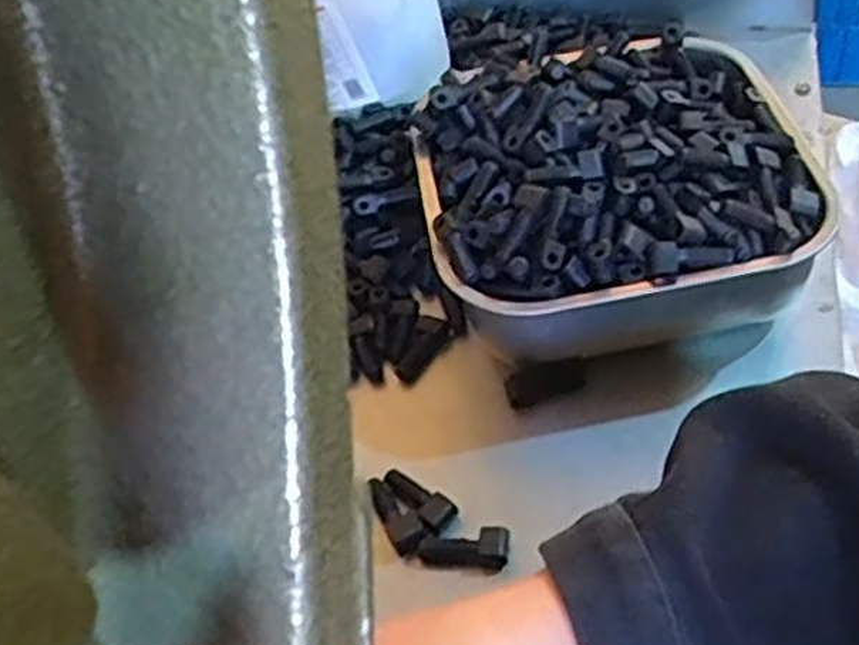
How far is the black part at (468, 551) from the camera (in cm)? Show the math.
Endpoints: (416, 550), (509, 550)
Actual size ≈ 3.7 cm
Apparent size = 509 - 416 = 93 px
Focal length ≈ 930 px
Distance from the camera = focal length · actual size / apparent size = 930 · 3.7 / 93 = 37.0 cm
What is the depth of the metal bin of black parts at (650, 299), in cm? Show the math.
Endpoints: (439, 275), (814, 149)
Actual size ≈ 19.4 cm
Apparent size = √((814 - 439)² + (275 - 149)²) = 396 px
Distance from the camera = focal length · actual size / apparent size = 930 · 19.4 / 396 = 45.6 cm
